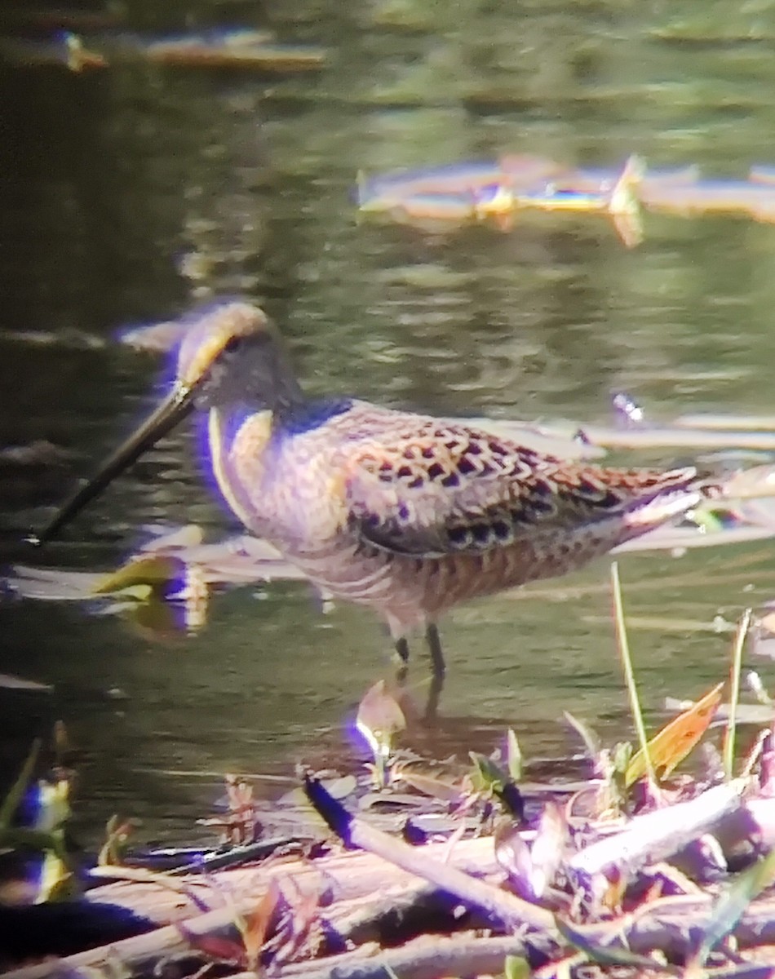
Question: The shorebird at (385, 485) is how far from the driftwood branch at (431, 866)? Measure in cm.
Answer: 11.8 centimeters

Question: Determine whether the shorebird at (385, 485) is positioned at a distance of less than 130 centimeters from the camera. Return a boolean.
Answer: True

Question: Please verify whether the lens is less than 27 centimeters from the driftwood branch at (431, 866). Return a boolean.
Answer: False

Question: Please report the distance between the lens and pixel (645, 447). Measure in cm.
Answer: 58.8 centimeters

